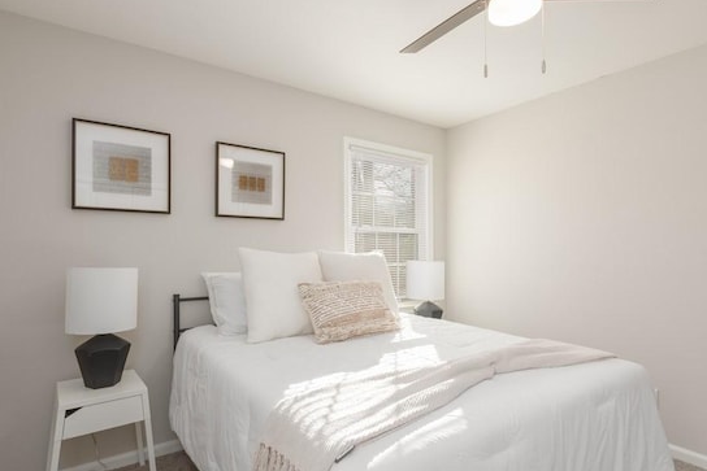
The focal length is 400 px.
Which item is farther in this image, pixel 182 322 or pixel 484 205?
pixel 484 205

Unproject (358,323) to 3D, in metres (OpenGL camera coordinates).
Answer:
(0.02, -0.52, -2.30)

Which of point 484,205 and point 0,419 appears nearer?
point 0,419

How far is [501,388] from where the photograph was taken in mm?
1469

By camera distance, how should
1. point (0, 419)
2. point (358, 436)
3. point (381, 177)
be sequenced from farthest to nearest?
1. point (381, 177)
2. point (0, 419)
3. point (358, 436)

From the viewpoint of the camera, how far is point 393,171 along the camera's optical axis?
3.86m

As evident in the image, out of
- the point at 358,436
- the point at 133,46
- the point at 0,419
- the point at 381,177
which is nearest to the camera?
the point at 358,436

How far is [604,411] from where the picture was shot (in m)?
1.56

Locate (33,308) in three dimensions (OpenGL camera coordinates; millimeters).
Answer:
(-1726, -392, -2028)

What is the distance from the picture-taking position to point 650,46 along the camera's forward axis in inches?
102

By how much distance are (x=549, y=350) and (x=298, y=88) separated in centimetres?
250

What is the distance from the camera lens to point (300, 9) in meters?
2.13

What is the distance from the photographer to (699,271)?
256cm

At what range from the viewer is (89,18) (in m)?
2.15

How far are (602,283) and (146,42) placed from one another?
3.50 m

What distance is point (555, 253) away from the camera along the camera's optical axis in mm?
3285

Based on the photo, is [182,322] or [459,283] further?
[459,283]

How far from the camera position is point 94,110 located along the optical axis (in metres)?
2.26

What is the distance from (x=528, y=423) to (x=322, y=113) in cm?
268

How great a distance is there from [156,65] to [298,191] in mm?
1258

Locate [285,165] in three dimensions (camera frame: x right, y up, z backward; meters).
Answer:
(-0.53, 0.53, -3.03)

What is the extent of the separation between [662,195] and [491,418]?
233 centimetres

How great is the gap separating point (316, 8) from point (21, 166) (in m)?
1.78
